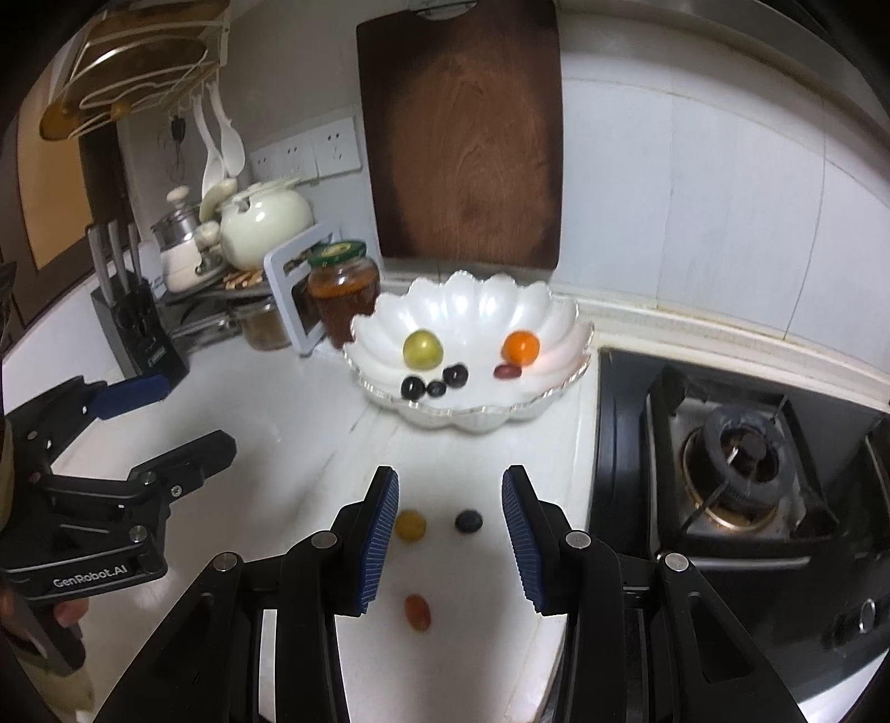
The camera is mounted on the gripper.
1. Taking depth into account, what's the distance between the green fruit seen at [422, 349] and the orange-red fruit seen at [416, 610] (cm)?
27.6 cm.
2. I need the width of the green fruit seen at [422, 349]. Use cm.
4.8 cm.
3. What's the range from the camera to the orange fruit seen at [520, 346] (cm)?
39.2 cm.
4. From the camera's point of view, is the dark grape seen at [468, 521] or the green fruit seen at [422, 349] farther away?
The green fruit.
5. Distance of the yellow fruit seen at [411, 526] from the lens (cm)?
25.2 cm.
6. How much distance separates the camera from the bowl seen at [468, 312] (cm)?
48.5 cm.
